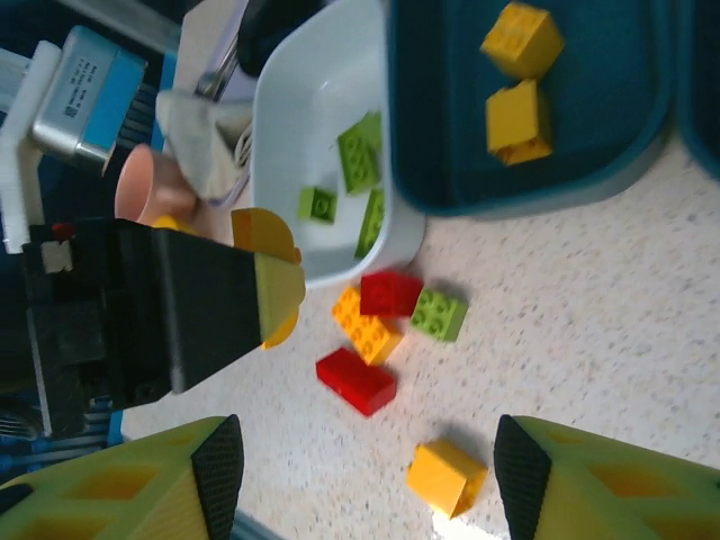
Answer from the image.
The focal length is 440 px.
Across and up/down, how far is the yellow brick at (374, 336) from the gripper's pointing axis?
Right: 0.7 centimetres / down: 12.8 centimetres.

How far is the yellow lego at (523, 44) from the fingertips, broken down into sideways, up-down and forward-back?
Right: 10.1 centimetres / up: 8.1 centimetres / forward: 24.7 centimetres.

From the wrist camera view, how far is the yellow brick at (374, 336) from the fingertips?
25.9 centimetres.

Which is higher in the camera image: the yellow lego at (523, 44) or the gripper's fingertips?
The yellow lego at (523, 44).

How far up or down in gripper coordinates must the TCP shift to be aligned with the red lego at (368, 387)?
Down: 15.9 centimetres.

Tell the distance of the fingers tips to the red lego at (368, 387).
25.6 centimetres.

